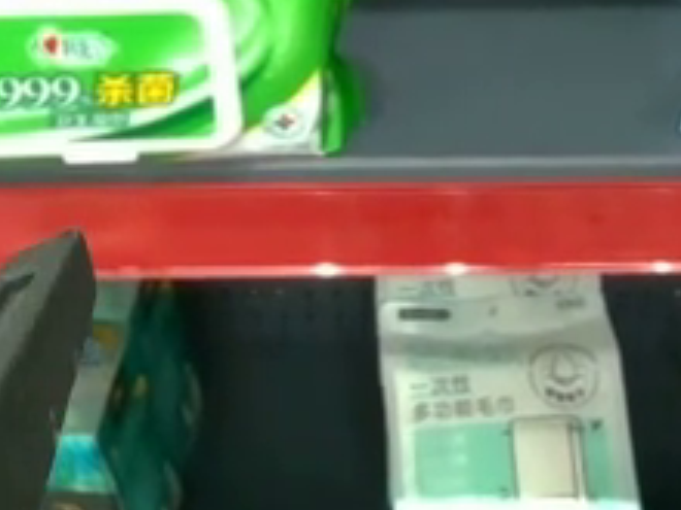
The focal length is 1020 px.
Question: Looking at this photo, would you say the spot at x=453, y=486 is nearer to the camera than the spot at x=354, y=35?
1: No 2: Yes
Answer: 1

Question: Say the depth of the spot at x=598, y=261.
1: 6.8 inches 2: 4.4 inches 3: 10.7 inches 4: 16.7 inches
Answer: 4

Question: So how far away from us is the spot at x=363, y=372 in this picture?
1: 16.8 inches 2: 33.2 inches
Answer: 2

